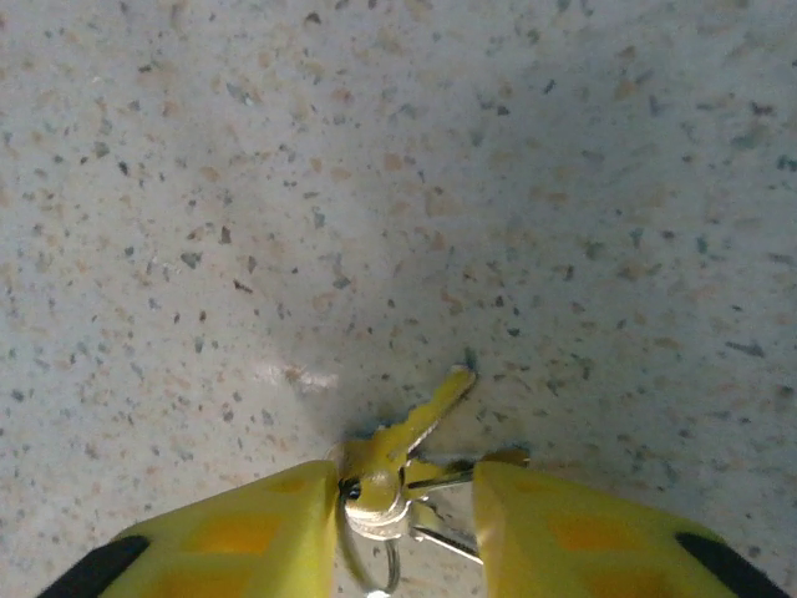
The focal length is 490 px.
How much higher or lower than the tool line is the key at (x=417, y=430), as seen by the wrist camera? Give it in cm.
Answer:
1.0 cm up
